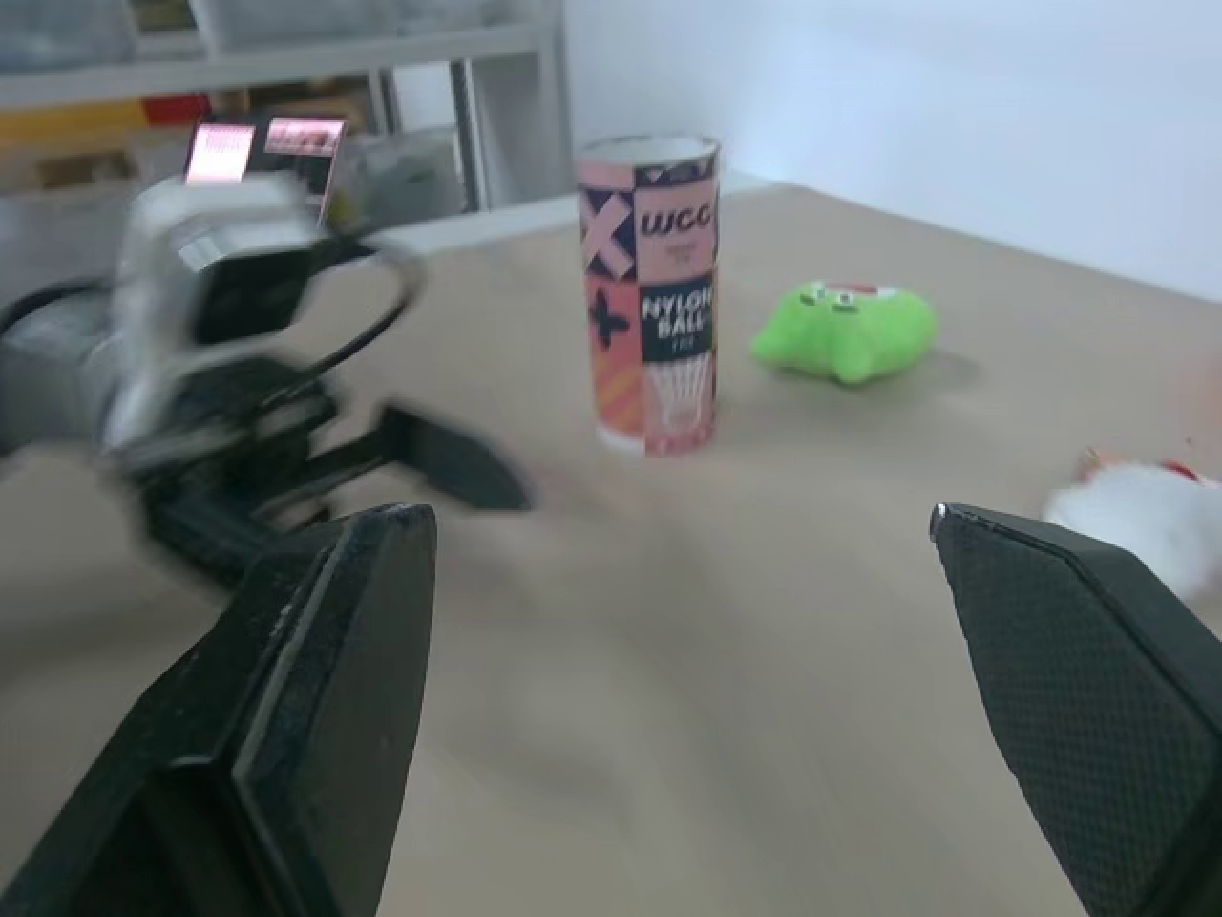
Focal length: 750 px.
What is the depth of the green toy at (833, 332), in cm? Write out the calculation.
Physical size: about 9.0 cm
Edges: (768, 326), (931, 343)
Apparent size = sqrt((931 - 768)^2 + (343 - 326)^2) = 164 px
Depth = focal length * physical size / apparent size = 750 * 9.0 / 164 = 41.2 cm
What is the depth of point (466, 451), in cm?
26.0
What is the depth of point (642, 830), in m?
0.208
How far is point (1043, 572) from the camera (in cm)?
7.7
